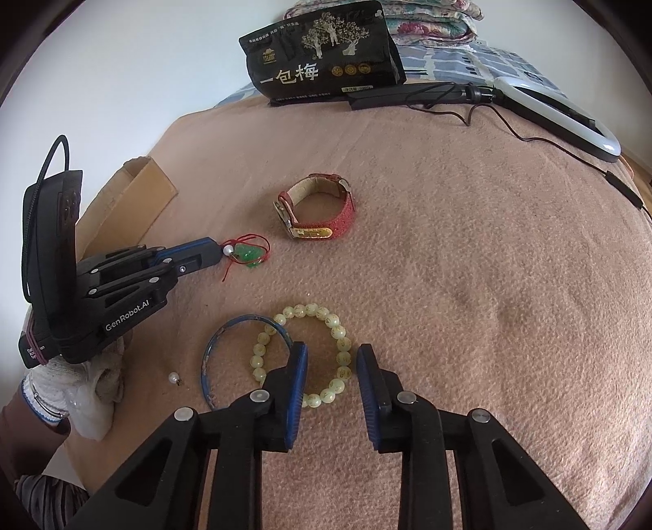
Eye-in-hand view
farther of pixel x=195, y=258 and pixel x=270, y=87: Pixel x=270, y=87.
farther of pixel x=210, y=313 and pixel x=411, y=308: Pixel x=210, y=313.
farther of pixel x=287, y=286 and pixel x=447, y=104: Pixel x=447, y=104.
pixel x=274, y=271 camera range: 16.9 centimeters.
true distance pixel x=210, y=313 to pixel x=270, y=87: 36.9 centimeters.
measured distance pixel x=411, y=308 to pixel x=195, y=258: 15.4 centimeters.
measured distance pixel x=287, y=286 to pixel x=274, y=271: 1.7 centimeters.
